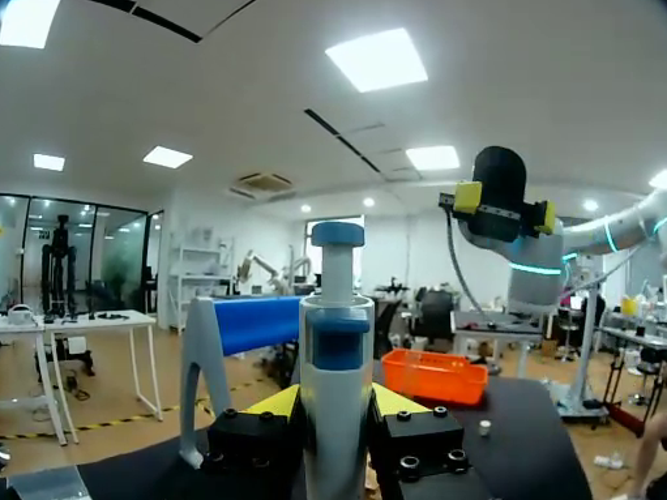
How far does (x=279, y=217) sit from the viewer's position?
6.461 metres

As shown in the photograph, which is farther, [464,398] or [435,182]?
[435,182]

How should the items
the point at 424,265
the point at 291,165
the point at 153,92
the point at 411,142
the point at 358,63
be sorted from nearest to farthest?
the point at 358,63 → the point at 153,92 → the point at 411,142 → the point at 291,165 → the point at 424,265

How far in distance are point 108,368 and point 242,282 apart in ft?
6.300

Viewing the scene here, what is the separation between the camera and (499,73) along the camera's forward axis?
1527mm

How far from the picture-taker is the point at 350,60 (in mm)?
1661

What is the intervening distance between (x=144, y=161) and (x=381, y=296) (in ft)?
14.494

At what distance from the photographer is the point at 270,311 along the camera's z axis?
0.382 m

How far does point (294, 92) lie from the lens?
2.156m

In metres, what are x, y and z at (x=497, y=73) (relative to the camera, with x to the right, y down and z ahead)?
(1.240, -1.411, 1.538)

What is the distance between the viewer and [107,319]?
1.276 meters

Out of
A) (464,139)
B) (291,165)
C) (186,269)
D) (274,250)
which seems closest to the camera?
(464,139)

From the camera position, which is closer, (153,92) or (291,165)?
(153,92)

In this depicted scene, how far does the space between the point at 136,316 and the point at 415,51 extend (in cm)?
258.5

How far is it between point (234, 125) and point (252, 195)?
2466 millimetres

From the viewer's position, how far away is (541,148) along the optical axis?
235.7 cm

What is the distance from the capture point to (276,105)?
2.351m

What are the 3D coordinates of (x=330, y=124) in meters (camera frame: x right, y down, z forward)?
(-0.027, -1.326, 2.714)

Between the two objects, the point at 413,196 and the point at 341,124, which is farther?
the point at 413,196

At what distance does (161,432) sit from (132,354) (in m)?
0.721

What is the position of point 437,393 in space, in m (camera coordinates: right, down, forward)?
(0.272, 0.362, 0.608)

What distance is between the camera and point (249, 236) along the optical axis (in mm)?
5734

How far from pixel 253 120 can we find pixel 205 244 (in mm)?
2844
